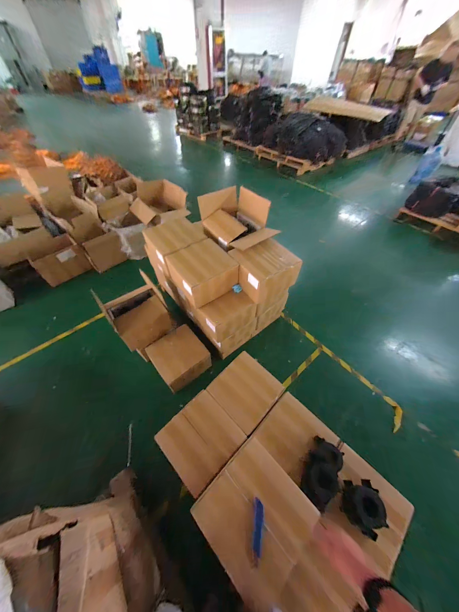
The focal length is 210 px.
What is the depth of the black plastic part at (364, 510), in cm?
80.5
